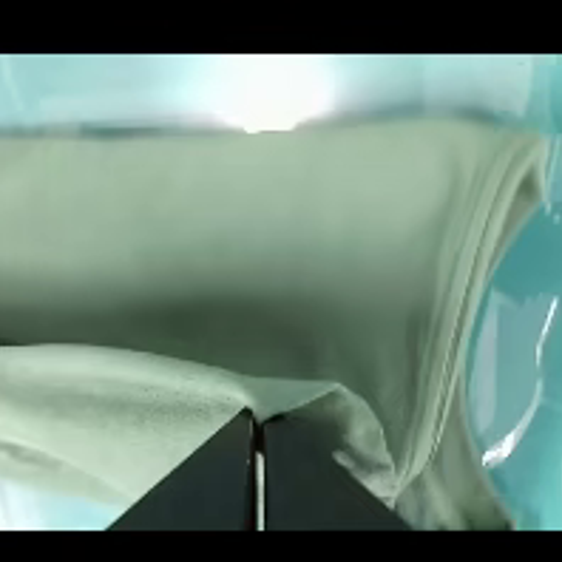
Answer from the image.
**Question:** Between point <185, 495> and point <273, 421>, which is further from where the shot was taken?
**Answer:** Probably point <273, 421>.

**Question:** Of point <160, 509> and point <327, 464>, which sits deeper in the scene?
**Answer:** Looks like point <327, 464>.

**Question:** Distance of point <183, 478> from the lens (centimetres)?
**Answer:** Looks like 11.9 cm.

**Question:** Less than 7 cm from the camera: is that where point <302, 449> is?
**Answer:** Nope

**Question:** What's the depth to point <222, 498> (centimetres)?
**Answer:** I'd estimate 11.2 cm.

